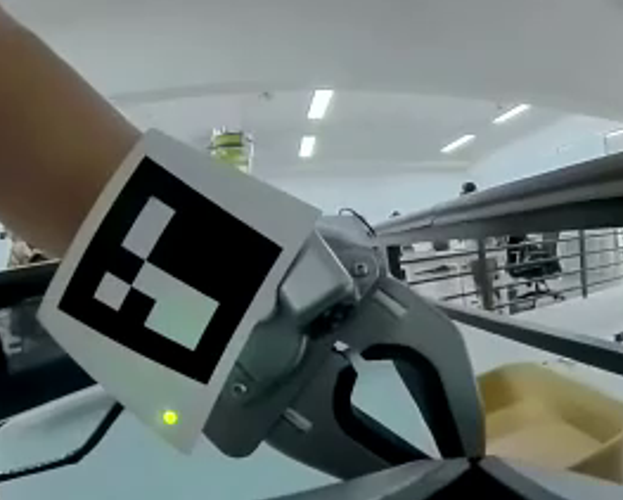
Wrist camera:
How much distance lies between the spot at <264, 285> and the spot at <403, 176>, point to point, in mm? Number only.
6949
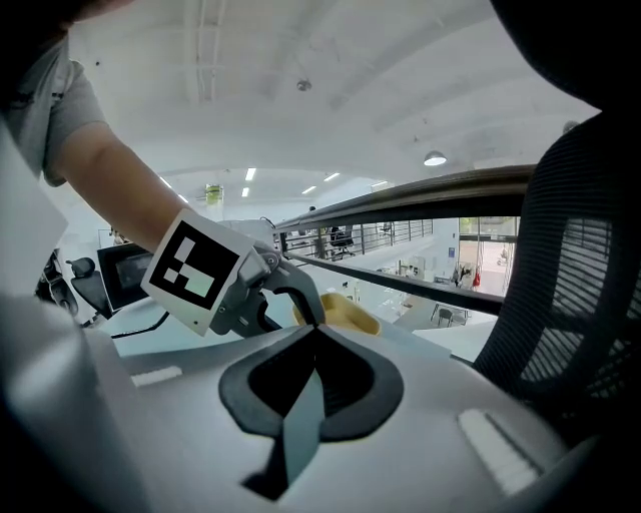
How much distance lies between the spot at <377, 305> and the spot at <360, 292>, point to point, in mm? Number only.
1030
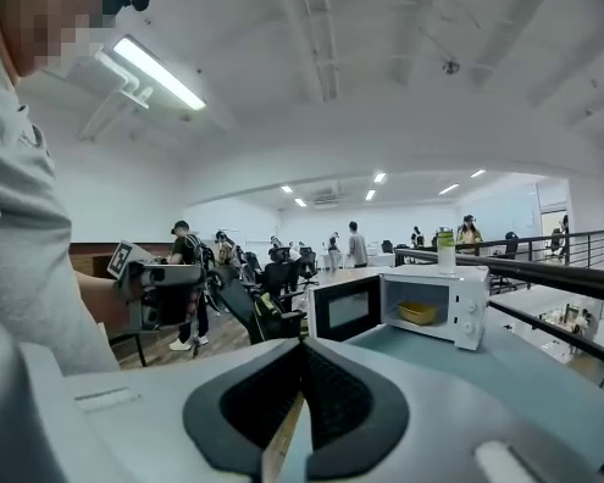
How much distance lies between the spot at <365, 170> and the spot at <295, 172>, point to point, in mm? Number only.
1043
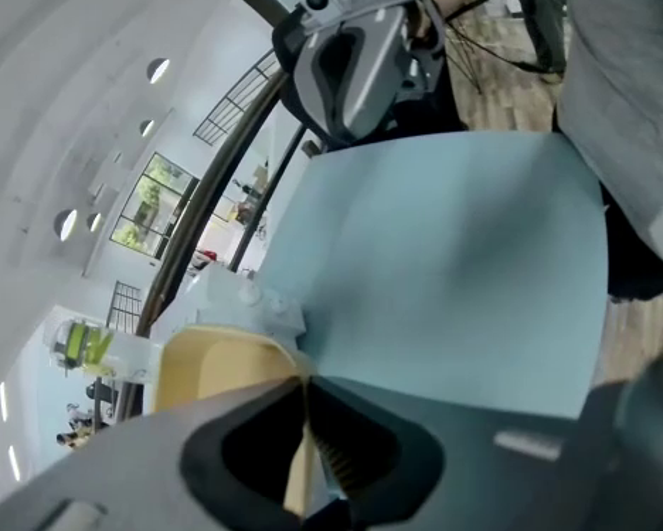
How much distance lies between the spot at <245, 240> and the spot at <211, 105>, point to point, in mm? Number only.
6917
